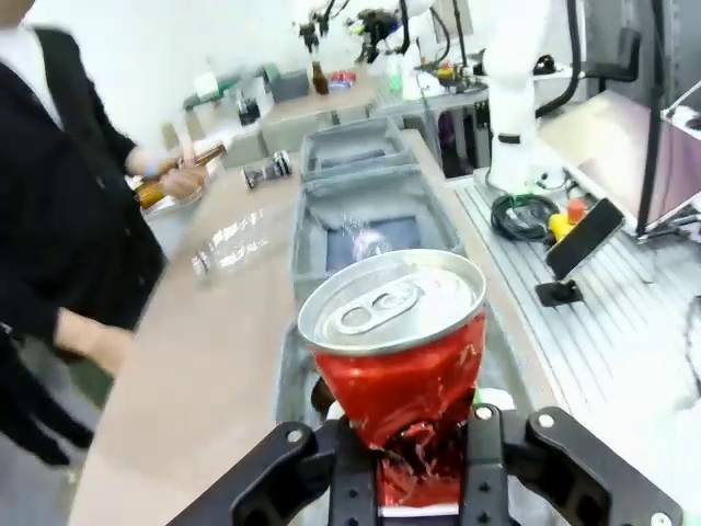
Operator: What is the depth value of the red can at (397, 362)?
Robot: Approx. 0.087 meters.
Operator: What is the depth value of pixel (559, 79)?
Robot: Approx. 1.642 meters.
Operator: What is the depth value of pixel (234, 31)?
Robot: Approx. 2.829 meters.
